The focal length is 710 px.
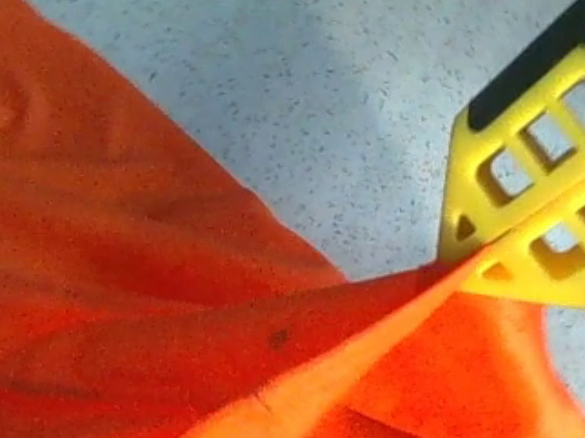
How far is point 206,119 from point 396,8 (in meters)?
0.168

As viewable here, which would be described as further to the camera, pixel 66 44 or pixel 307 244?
pixel 66 44

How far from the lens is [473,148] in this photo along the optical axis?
0.145 meters

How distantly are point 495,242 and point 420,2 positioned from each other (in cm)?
37.9

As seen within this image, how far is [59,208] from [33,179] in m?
0.024

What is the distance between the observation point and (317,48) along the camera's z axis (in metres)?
0.446

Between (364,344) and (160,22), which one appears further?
(160,22)

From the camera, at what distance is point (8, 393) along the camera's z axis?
27.5cm

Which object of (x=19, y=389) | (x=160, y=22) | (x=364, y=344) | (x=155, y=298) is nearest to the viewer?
(x=364, y=344)

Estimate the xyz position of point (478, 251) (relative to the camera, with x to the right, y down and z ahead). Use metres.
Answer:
(0.039, 0.007, 0.148)

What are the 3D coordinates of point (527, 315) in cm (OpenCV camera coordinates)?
(6.3, 2.6, 18.9)

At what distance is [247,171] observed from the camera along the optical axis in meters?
0.383

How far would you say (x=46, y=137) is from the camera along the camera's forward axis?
0.356m

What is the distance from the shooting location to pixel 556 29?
0.129m

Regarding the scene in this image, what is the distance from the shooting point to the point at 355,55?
45.0 cm

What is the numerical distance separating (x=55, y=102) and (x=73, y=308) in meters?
0.125

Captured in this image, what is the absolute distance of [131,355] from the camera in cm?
25.8

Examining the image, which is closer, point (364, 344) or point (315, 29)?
point (364, 344)

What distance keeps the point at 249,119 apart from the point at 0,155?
0.133 metres

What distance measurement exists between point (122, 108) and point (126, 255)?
0.304 feet

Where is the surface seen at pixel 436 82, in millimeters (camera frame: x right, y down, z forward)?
(90, -84, 454)

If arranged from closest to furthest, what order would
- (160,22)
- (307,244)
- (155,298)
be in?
(155,298) < (307,244) < (160,22)

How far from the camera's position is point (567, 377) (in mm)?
360
